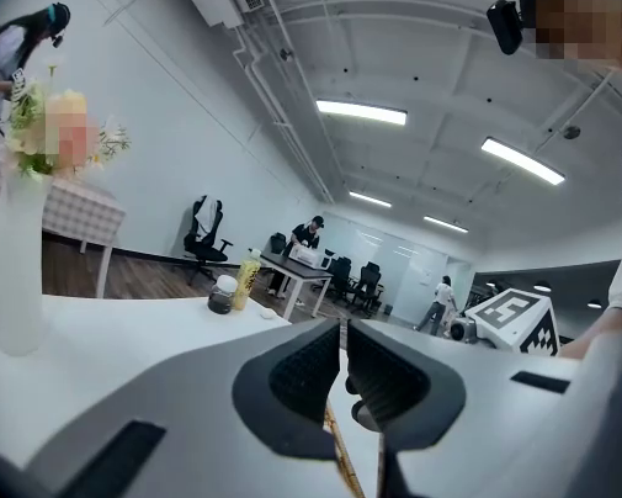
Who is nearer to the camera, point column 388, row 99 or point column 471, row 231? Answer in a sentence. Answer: Point column 388, row 99 and point column 471, row 231 differ in depth, and the closer of them is point column 388, row 99.
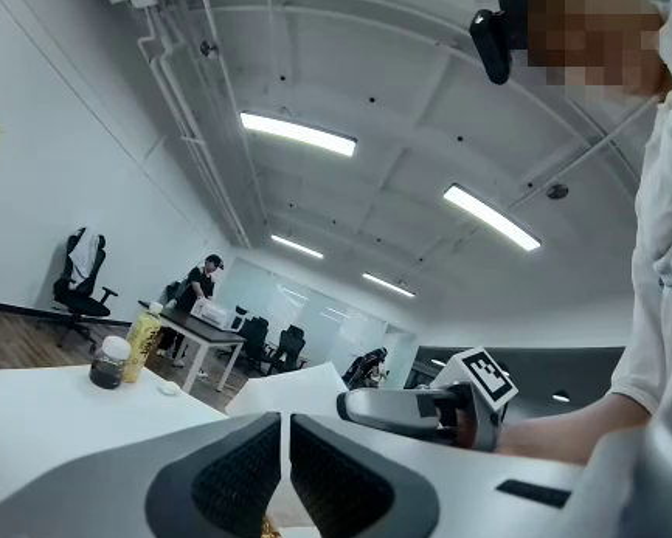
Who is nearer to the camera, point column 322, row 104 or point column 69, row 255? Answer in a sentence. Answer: Point column 322, row 104 and point column 69, row 255 differ in depth, and the closer of them is point column 69, row 255.
